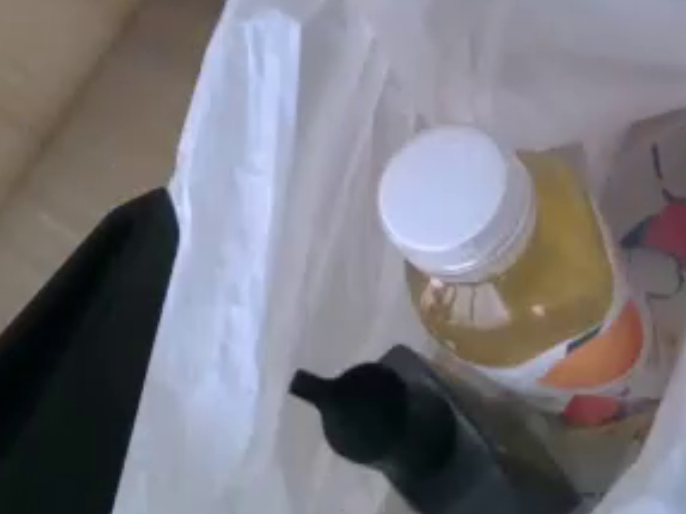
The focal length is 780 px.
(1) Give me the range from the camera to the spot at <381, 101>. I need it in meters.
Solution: The camera is 0.308 m from the spot at <381, 101>.
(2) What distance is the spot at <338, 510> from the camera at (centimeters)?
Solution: That's 32.7 cm.
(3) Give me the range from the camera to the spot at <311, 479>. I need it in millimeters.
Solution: Close to 326 mm.
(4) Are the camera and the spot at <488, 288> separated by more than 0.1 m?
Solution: yes
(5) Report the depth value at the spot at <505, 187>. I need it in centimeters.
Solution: The camera is 21.5 cm from the spot at <505, 187>.
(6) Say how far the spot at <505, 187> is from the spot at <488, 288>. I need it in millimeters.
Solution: 36 mm or so.
